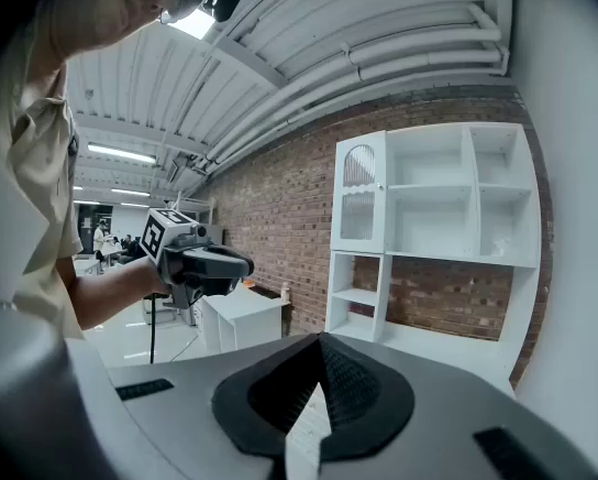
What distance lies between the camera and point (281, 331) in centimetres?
154.9

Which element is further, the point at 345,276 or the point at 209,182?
the point at 209,182

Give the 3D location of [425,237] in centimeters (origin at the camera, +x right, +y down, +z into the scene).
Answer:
(72.5, -2.7, 79.4)

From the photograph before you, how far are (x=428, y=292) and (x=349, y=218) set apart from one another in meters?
0.68

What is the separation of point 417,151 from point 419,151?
1.4 cm

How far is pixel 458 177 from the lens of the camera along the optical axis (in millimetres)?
675

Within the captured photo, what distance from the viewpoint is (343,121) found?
1314 millimetres

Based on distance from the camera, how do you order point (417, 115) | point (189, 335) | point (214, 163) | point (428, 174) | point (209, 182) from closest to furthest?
point (428, 174), point (417, 115), point (189, 335), point (214, 163), point (209, 182)

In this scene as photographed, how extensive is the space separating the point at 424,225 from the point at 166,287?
111.8 cm

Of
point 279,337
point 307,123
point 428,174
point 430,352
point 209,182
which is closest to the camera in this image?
point 430,352

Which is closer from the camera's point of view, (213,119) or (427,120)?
(427,120)

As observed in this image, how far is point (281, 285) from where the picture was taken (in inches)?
64.52

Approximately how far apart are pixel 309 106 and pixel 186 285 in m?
1.78

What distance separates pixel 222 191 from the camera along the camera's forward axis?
2.73m

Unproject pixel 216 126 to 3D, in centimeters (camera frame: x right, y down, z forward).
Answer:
(-123.9, -166.9, 210.6)

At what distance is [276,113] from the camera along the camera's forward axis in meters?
1.46

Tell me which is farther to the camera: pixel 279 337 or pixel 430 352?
pixel 279 337

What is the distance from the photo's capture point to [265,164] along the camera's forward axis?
6.475 feet

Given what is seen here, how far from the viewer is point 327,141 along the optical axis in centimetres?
141.1

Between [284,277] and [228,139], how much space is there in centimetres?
179.1

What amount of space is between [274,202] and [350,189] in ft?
3.54

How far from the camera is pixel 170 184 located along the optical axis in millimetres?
3448

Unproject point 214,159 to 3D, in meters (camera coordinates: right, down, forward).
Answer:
(-1.354, -1.294, 2.435)
